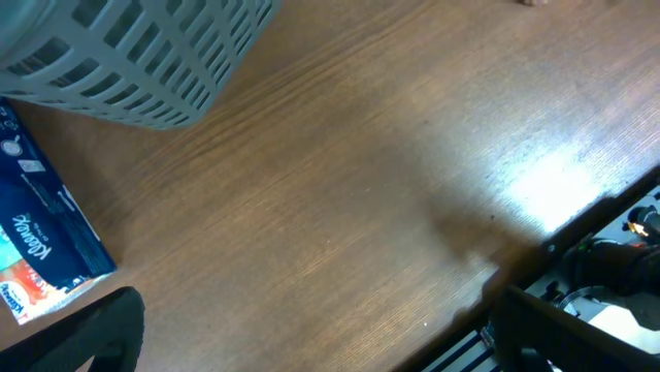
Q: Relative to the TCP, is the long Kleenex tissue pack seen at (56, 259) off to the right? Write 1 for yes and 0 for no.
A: 0
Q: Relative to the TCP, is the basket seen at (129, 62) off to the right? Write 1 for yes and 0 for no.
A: 0
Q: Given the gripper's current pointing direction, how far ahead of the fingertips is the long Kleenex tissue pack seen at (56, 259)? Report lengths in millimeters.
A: 174 millimeters
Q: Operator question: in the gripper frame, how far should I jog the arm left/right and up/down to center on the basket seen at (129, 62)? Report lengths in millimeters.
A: left 112 millimeters, then up 53 millimeters
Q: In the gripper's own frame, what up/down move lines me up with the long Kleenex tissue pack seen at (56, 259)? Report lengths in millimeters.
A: down 123 millimeters
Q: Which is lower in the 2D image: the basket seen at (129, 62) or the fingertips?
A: the fingertips
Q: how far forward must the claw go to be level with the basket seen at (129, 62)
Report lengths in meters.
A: 0.127 meters
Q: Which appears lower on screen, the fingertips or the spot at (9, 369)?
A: the spot at (9, 369)
